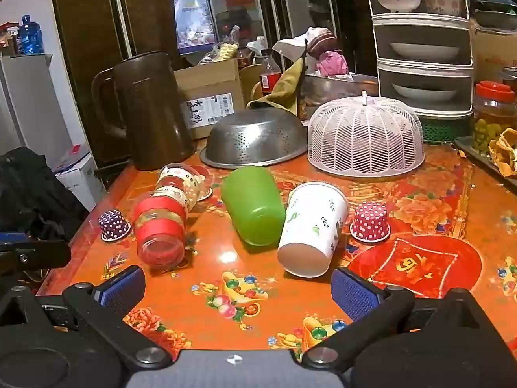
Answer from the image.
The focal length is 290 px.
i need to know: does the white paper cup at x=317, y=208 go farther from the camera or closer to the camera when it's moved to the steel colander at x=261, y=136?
farther

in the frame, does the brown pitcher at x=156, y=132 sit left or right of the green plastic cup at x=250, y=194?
left

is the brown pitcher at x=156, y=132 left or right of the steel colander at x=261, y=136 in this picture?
left

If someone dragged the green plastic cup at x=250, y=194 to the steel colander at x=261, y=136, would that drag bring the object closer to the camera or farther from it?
farther

